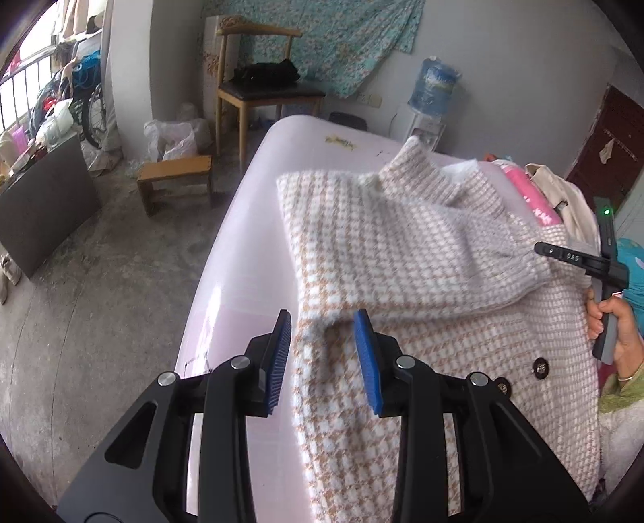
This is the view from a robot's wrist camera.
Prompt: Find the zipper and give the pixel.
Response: not found

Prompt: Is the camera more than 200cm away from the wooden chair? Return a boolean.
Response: false

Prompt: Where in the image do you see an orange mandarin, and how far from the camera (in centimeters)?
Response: orange mandarin not visible

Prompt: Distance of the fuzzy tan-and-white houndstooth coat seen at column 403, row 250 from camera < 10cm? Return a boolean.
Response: false

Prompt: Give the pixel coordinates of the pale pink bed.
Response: column 250, row 225

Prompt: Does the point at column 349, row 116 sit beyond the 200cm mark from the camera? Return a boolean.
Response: false

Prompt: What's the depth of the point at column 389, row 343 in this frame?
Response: 9.0cm

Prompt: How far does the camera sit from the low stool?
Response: 75.2cm

